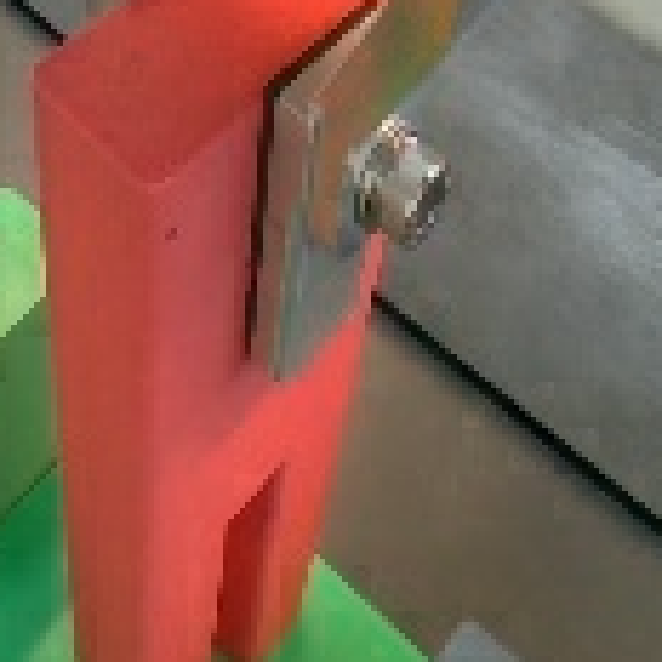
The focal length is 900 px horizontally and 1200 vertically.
the spot at x=408, y=613 camera depth ... 12.2 inches
estimated 3D distance, the spot at x=356, y=522 to the spot at x=584, y=562 ... 3.2 inches
the spot at x=202, y=619 camera depth ... 7.6 inches
the spot at x=584, y=562 distance to camera ... 13.1 inches
camera-to-spot at x=356, y=522 distance ... 12.9 inches
